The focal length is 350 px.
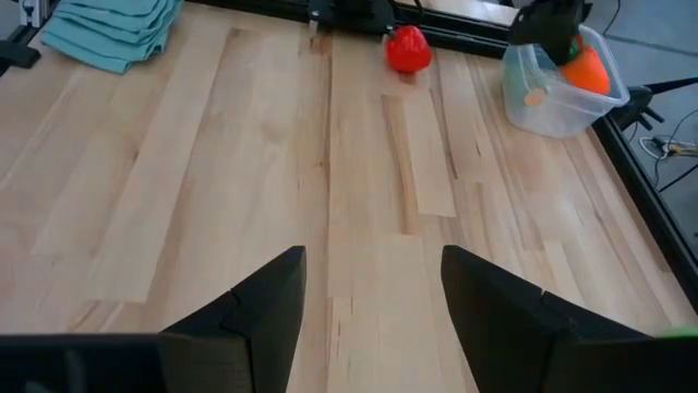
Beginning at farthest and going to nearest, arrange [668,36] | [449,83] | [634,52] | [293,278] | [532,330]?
[668,36] > [634,52] > [449,83] > [293,278] > [532,330]

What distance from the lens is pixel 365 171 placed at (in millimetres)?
379

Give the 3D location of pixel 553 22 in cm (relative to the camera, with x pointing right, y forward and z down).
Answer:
(19.0, 32.2, -16.2)

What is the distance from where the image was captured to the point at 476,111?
475 millimetres

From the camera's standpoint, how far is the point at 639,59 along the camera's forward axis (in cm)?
258.1

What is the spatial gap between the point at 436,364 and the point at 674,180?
2311 millimetres

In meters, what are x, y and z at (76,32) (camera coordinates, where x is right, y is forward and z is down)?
(-0.296, 0.385, -0.184)

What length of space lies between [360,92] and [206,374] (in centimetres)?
43.6

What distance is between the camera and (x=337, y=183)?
362mm

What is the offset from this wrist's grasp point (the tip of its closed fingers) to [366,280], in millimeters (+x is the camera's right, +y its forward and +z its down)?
(7, 202, 52)

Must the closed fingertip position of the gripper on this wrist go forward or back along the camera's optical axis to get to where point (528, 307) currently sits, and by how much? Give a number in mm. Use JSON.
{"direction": "back", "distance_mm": 42}

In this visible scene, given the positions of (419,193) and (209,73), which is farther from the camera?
(209,73)

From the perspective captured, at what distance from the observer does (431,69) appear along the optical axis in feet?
1.667

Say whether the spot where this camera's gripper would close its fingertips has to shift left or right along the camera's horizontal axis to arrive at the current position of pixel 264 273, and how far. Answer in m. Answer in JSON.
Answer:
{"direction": "left", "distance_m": 0.030}

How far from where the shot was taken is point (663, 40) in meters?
2.819

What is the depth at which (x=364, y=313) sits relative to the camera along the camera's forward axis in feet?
0.965

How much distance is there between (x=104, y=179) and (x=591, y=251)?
0.493 meters

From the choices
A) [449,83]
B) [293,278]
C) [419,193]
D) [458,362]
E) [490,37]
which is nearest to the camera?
[293,278]

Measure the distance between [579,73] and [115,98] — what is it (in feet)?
1.689

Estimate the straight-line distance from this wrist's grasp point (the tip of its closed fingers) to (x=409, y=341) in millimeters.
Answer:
208

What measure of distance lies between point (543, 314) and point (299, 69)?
0.437m

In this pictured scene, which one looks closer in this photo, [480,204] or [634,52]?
[480,204]

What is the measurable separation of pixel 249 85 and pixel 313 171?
14.1cm

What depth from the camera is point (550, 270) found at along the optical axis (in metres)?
0.357

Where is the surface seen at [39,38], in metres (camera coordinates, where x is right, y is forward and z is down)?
(-0.323, 0.371, -0.170)

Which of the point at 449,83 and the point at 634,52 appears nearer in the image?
the point at 449,83

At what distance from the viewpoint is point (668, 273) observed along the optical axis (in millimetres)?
388
